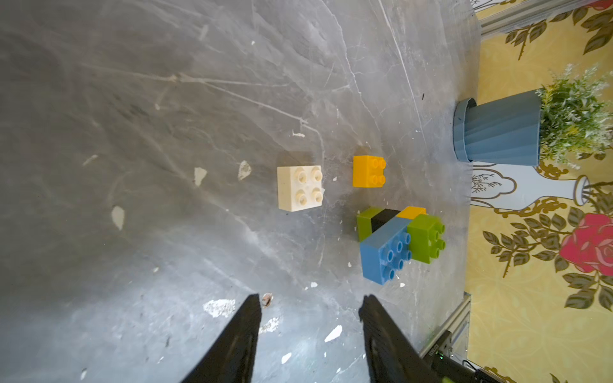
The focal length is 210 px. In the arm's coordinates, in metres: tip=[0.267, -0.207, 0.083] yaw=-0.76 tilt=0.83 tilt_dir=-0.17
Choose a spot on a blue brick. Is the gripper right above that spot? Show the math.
Blue brick: at (384, 249)
Going straight down, the gripper lands at: (235, 259)
Error right in the image ≈ 0.101 m
Error up in the image ≈ -0.002 m
Image right, in the arm's axes = (cos(yaw), sin(yaw)) = (cos(-0.76), sin(-0.76)) = (0.725, -0.689)
Image up, in the arm's axes = (-sin(yaw), cos(yaw)) = (0.689, 0.725)
Move = error right × image right + error up × image up = 0.101 × (0.725, -0.689) + (-0.002) × (0.689, 0.725) = (0.072, -0.071) m
New position = tip + move = (0.267, -0.207) + (0.072, -0.071) = (0.339, -0.278) m
Distance to move = √(0.072² + (-0.071)²) = 0.101 m
Lined up (within 0.02 m)? 0.101 ≥ 0.02, so no
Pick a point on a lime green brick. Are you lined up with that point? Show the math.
Lime green brick: at (426, 228)
Going straight down, the gripper lands at: (235, 259)
Error right in the image ≈ 0.141 m
Error up in the image ≈ 0.011 m
Image right, in the arm's axes = (cos(yaw), sin(yaw)) = (cos(-0.76), sin(-0.76)) = (0.725, -0.689)
Image up, in the arm's axes = (-sin(yaw), cos(yaw)) = (0.689, 0.725)
Move = error right × image right + error up × image up = 0.141 × (0.725, -0.689) + 0.011 × (0.689, 0.725) = (0.110, -0.089) m
New position = tip + move = (0.267, -0.207) + (0.110, -0.089) = (0.377, -0.296) m
Distance to move = √(0.110² + (-0.089)²) = 0.141 m
Lined up (within 0.02 m)? 0.141 ≥ 0.02, so no
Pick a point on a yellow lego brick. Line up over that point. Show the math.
Yellow lego brick: at (369, 165)
Going straight down, the gripper lands at: (235, 259)
Error right in the image ≈ 0.135 m
Error up in the image ≈ 0.064 m
Image right, in the arm's axes = (cos(yaw), sin(yaw)) = (cos(-0.76), sin(-0.76)) = (0.725, -0.689)
Image up, in the arm's axes = (-sin(yaw), cos(yaw)) = (0.689, 0.725)
Move = error right × image right + error up × image up = 0.135 × (0.725, -0.689) + 0.064 × (0.689, 0.725) = (0.142, -0.047) m
New position = tip + move = (0.267, -0.207) + (0.142, -0.047) = (0.409, -0.254) m
Distance to move = √(0.142² + (-0.047)²) = 0.150 m
Lined up before moving (within 0.02 m)? 0.150 ≥ 0.02, so no
